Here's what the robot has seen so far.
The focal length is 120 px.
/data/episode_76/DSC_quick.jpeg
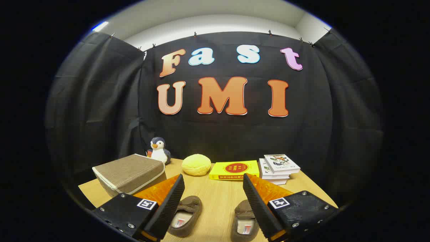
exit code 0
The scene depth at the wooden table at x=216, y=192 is forty-three centimetres.
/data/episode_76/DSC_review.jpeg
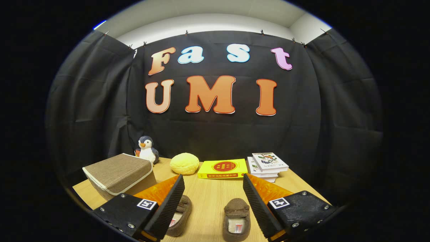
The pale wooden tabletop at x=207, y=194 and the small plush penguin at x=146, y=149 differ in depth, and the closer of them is the pale wooden tabletop.
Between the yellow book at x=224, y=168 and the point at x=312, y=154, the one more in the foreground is the yellow book at x=224, y=168.
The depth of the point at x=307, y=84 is seventy-one centimetres.
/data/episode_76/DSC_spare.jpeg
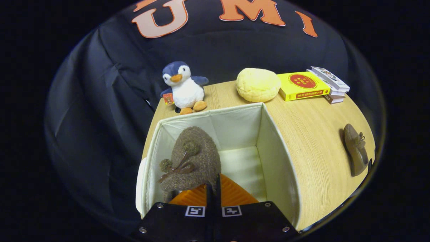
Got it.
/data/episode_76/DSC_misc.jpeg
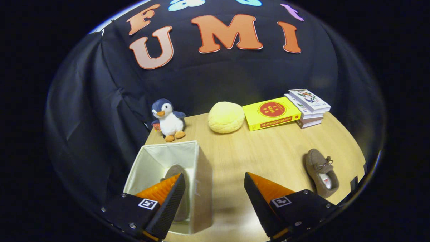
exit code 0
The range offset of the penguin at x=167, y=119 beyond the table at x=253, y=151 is eleven centimetres.
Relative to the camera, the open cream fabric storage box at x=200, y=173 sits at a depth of twenty-five centimetres.
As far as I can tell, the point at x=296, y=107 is fifty-one centimetres from the camera.
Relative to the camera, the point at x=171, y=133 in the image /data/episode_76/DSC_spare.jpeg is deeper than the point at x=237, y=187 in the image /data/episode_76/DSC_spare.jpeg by fourteen centimetres.
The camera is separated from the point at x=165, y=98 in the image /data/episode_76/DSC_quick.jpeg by ninety-six centimetres.
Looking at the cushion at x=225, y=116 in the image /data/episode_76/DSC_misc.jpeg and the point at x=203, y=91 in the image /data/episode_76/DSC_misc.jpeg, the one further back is the point at x=203, y=91 in the image /data/episode_76/DSC_misc.jpeg.
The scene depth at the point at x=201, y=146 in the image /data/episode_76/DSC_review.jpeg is eighty-six centimetres.
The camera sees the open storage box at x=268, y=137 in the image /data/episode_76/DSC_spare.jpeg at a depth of eighteen centimetres.
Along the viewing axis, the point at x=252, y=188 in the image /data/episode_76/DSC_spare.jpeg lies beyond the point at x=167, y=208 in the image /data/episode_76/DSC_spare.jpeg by seventeen centimetres.
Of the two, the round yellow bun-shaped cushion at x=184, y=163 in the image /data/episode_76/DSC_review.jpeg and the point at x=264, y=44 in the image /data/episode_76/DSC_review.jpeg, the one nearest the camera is the round yellow bun-shaped cushion at x=184, y=163 in the image /data/episode_76/DSC_review.jpeg.
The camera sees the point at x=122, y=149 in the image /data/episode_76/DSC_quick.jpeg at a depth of eighty-eight centimetres.
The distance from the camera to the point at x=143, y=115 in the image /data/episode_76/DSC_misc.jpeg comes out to eighty-five centimetres.
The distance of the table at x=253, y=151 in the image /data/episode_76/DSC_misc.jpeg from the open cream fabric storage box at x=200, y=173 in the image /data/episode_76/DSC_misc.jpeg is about twenty-five centimetres.
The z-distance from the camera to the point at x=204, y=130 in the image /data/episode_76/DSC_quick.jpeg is eighty-eight centimetres.
